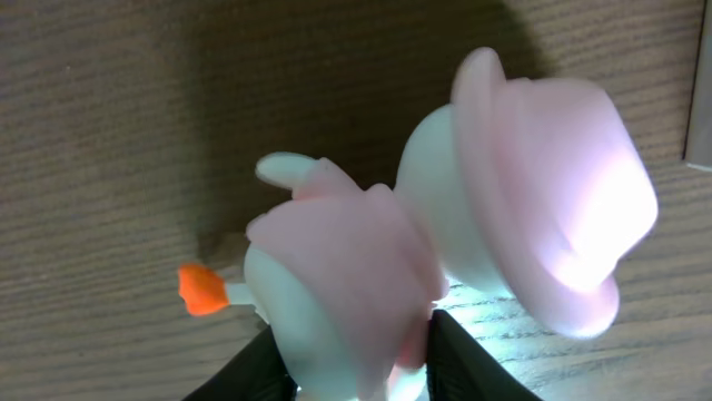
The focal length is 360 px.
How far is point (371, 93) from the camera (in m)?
0.112
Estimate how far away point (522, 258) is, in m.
0.073
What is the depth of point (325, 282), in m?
0.074
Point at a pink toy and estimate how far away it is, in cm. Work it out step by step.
Pixel: (517, 209)
Opposite edges: (272, 326), (632, 144)
Apparent span = √((632 - 272)² + (326 - 144)²) = 403 px
True span ≈ 8.8 cm
Depth = focal length · true span / apparent span = 360 · 8.8 / 403 = 7.9 cm
